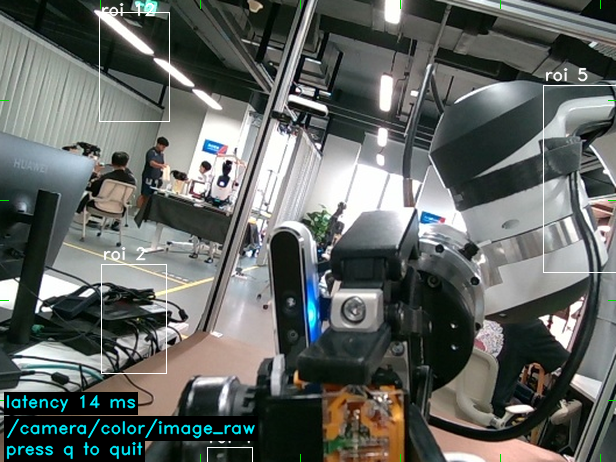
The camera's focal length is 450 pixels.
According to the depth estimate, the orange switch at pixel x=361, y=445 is 12 cm from the camera.
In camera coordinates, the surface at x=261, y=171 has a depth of 144 cm.
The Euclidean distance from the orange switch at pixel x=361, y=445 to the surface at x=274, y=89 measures 136 cm.
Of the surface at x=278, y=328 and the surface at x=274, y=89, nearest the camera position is the surface at x=278, y=328.
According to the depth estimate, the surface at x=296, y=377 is 14 cm from the camera.
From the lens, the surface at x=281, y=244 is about 22 cm away.
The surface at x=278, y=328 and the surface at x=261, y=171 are 125 cm apart.
